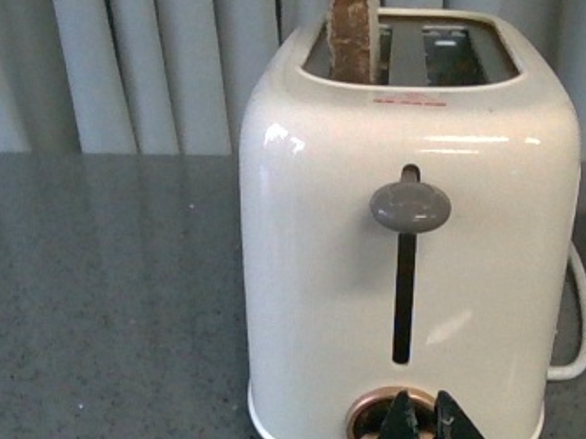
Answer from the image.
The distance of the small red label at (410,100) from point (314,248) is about 0.059 metres.
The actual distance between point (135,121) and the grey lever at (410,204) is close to 0.502 metres.
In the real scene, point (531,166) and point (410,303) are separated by 0.061 metres, point to point.
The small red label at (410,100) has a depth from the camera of 0.233 metres.
